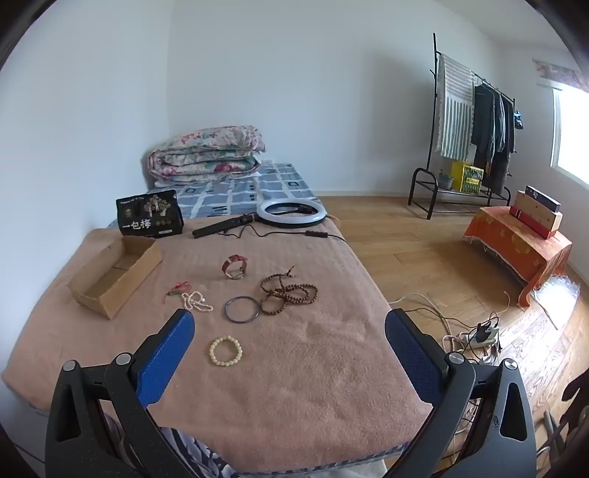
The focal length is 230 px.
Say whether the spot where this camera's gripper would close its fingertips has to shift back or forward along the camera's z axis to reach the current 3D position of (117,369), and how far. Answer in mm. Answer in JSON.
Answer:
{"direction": "back", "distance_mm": 73}

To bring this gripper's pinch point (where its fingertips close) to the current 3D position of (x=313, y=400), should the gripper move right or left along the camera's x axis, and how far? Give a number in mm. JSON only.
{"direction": "right", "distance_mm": 34}

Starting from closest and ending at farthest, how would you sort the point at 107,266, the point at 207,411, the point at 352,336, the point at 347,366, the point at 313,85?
1. the point at 207,411
2. the point at 347,366
3. the point at 352,336
4. the point at 107,266
5. the point at 313,85

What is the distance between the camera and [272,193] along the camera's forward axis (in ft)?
3.559

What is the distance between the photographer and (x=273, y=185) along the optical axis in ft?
4.019

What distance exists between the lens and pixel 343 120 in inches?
65.11

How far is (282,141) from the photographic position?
1.694 metres

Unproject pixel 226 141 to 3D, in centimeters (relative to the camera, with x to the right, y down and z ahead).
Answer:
(-36.3, -59.7, 117.5)

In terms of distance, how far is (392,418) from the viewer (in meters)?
0.232

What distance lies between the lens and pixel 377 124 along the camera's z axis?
1.691 metres

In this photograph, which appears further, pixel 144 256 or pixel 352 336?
pixel 144 256

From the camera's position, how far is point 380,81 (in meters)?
1.479

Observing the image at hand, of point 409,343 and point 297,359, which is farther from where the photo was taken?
point 297,359

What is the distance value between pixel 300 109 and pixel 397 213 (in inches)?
45.24

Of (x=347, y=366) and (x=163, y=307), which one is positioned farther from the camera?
(x=163, y=307)

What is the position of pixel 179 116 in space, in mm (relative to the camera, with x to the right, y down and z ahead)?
(-874, -1019, 1437)

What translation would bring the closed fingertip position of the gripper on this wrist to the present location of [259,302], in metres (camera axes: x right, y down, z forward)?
(-0.062, 0.081, 0.321)

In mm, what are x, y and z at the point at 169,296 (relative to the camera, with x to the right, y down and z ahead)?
(-269, 116, 450)

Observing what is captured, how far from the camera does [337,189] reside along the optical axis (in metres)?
1.977

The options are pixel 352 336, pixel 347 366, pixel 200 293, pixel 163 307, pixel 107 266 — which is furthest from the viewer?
pixel 107 266

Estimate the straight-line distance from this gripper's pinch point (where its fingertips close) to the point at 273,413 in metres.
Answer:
0.239

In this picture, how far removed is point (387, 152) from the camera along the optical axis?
5.995 feet

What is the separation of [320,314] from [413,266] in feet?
2.911

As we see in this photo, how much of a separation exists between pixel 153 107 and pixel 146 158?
0.402m

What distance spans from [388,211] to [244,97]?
57.96 inches

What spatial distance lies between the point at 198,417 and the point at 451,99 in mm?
2260

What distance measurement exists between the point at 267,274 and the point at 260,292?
63 mm
